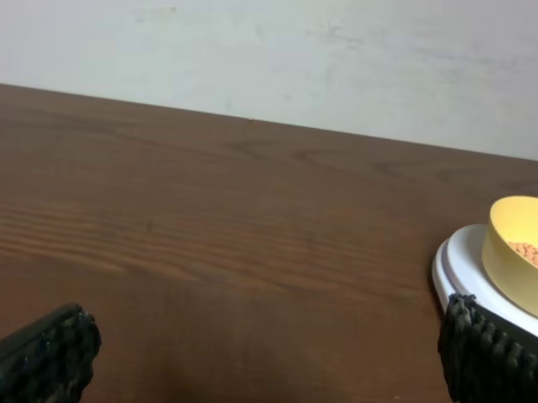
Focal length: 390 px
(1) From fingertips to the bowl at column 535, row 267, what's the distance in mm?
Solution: From the end effector fingertips to the bowl it is 243 mm.
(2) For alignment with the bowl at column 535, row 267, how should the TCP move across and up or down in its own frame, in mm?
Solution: To line the gripper up with the bowl at column 535, row 267 in its own frame, it should move 179 mm to the right and 88 mm down.
